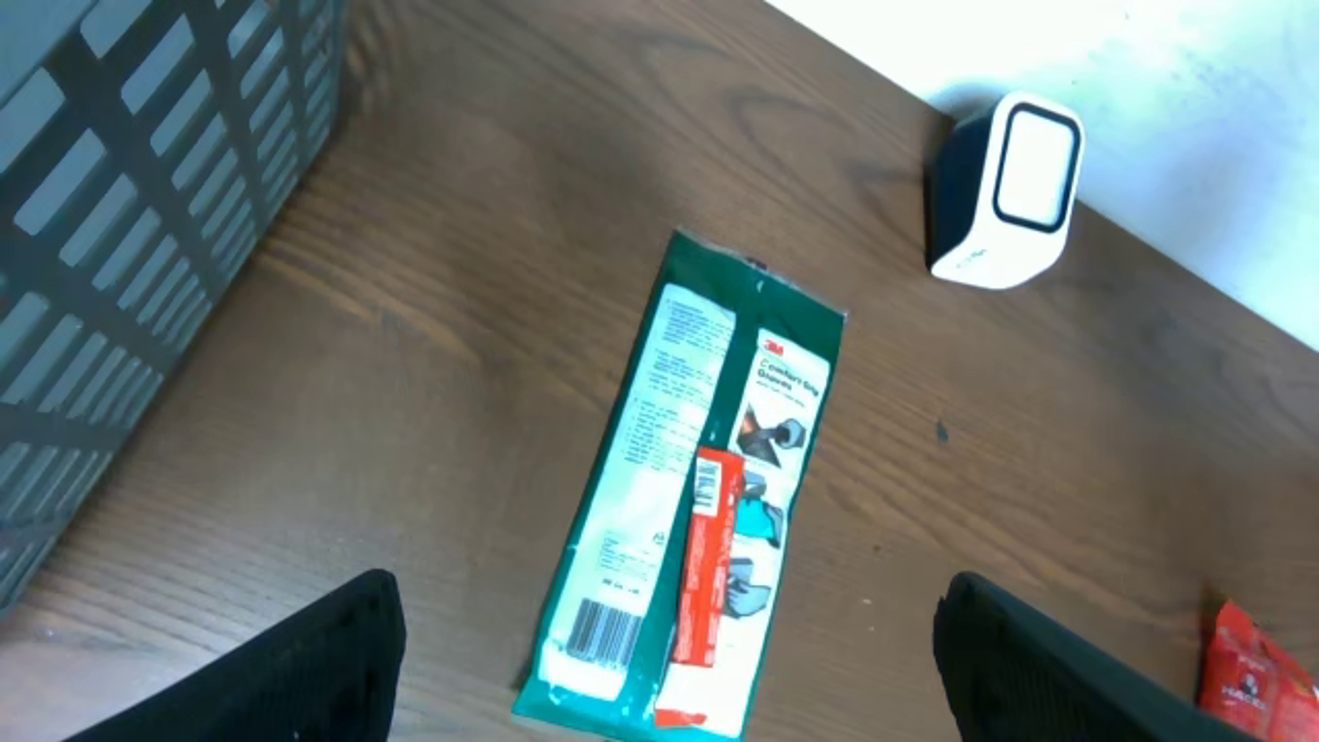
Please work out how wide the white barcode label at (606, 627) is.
36 millimetres
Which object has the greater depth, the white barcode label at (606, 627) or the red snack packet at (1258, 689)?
the red snack packet
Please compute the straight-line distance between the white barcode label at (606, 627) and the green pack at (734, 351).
183 millimetres
